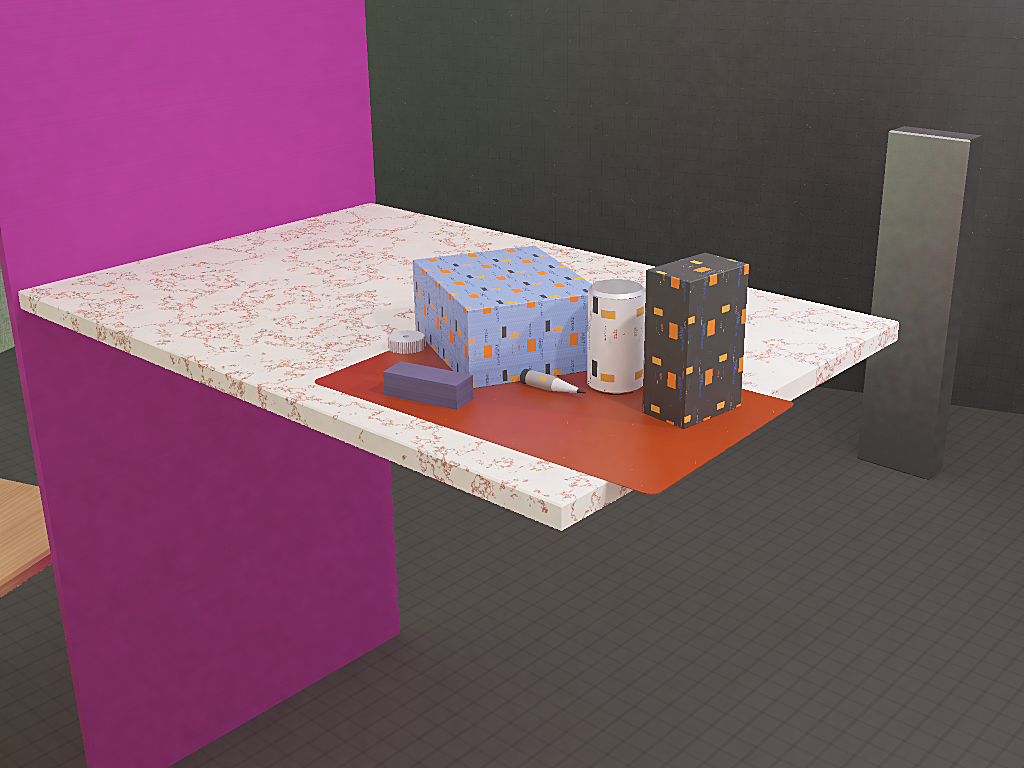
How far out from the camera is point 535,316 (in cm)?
147.1

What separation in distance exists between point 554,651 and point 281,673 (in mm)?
565

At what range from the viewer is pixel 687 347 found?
1.32m

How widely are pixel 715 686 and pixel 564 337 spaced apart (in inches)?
49.33

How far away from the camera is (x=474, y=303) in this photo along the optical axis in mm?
1459

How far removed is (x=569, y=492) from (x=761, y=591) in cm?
172.3

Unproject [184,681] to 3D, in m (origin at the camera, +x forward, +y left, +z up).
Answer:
(2.280, 0.594, -0.540)

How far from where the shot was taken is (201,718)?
7.651 ft

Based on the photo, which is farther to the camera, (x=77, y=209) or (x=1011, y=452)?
(x=1011, y=452)

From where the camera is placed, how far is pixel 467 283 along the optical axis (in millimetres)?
1531

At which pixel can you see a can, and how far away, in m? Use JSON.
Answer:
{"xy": [616, 336], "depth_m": 1.419}

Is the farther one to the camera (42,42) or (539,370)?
(42,42)

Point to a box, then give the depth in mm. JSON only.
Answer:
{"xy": [694, 338], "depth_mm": 1326}

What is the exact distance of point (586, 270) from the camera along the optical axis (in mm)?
1914

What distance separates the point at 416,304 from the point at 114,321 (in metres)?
0.43

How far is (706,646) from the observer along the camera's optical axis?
8.641 ft

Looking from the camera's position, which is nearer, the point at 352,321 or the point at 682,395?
the point at 682,395

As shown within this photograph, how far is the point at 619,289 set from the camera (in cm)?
142.1

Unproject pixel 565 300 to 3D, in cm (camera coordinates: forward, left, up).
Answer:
(147.7, -6.3, 9.8)
